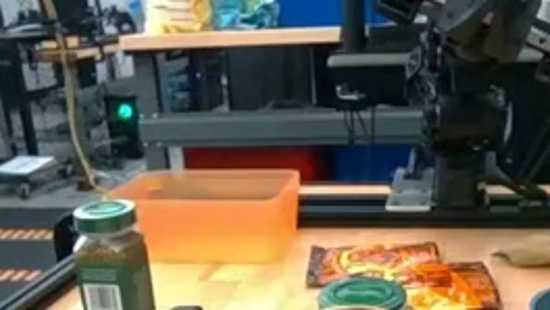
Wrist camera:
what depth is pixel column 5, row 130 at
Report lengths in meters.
4.87

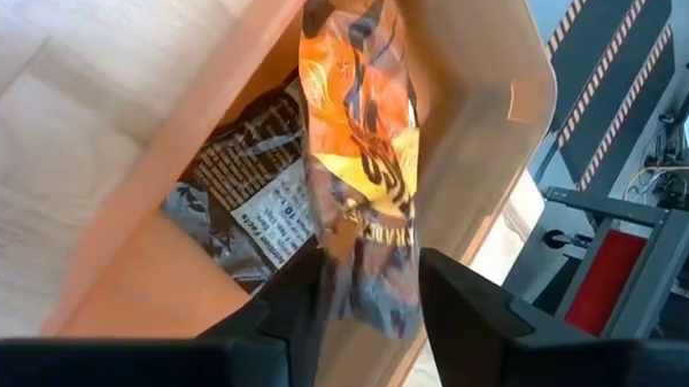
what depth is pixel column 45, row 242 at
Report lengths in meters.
0.12

